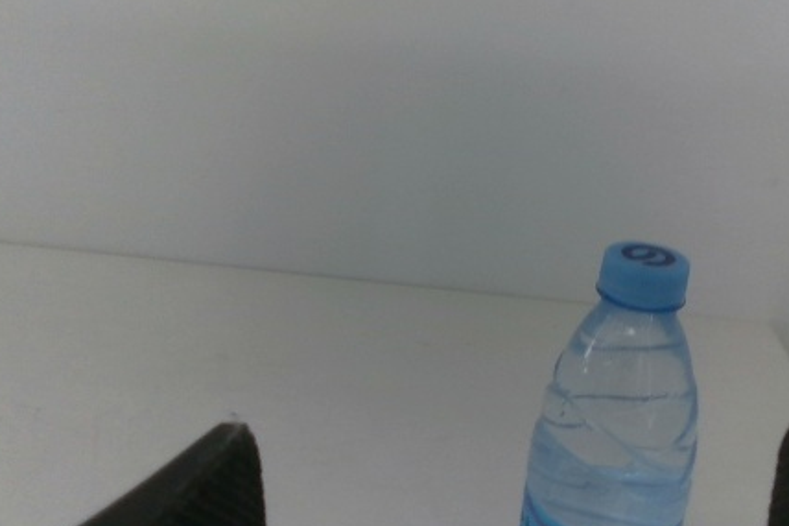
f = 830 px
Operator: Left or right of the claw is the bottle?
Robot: Right.
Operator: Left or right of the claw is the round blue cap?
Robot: Right.
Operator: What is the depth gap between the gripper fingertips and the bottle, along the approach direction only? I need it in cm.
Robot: 16.4 cm.
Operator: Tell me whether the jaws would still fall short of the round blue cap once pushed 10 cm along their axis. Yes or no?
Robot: Yes.
